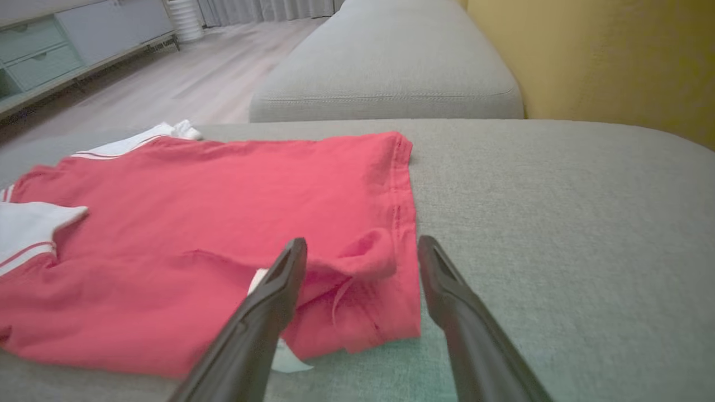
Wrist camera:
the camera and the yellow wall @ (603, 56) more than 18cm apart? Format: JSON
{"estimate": true}

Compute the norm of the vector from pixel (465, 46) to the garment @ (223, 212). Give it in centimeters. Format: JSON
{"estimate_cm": 66.3}

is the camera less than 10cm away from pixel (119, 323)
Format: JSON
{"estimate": false}

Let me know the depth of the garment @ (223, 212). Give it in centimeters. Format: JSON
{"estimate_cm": 22.6}

